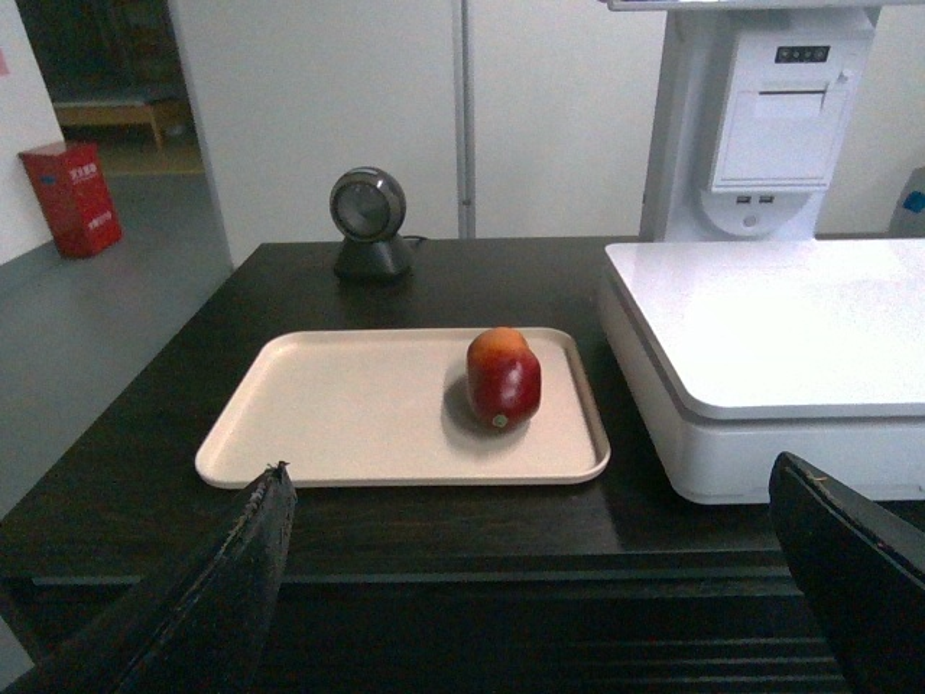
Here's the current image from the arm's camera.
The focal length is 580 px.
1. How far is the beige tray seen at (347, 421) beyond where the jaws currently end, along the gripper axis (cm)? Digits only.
30.8
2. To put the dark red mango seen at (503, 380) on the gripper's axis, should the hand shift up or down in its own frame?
down
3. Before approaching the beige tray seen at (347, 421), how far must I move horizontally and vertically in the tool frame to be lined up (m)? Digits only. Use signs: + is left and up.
(0.111, -0.215)
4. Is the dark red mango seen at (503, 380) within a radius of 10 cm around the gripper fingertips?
no
